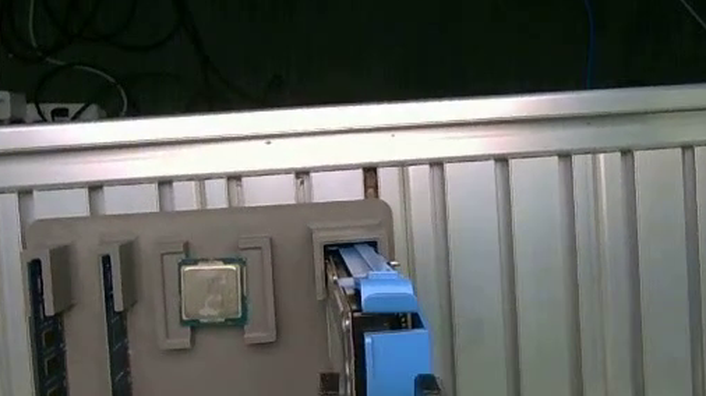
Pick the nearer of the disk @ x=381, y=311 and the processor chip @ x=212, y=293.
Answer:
The disk
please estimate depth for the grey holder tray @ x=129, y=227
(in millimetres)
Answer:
308 millimetres
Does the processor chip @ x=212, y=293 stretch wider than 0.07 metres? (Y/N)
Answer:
N
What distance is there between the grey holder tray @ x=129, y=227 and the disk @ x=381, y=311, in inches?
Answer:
7.6 inches
